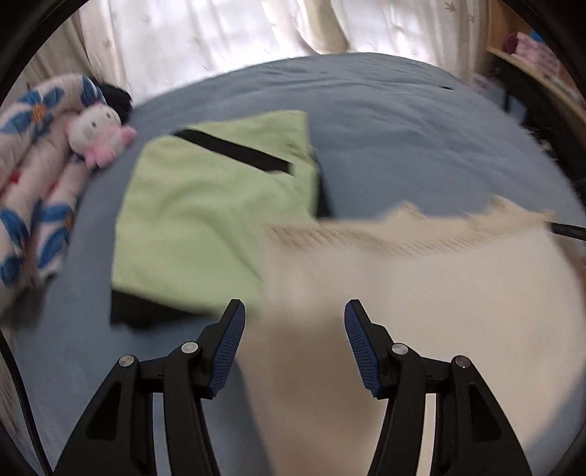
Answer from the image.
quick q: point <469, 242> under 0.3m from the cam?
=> Yep.
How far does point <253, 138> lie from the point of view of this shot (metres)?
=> 0.286m.
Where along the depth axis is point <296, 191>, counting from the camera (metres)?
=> 0.227m.
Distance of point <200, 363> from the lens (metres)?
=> 0.069m.
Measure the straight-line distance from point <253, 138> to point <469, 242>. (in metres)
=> 0.313m.
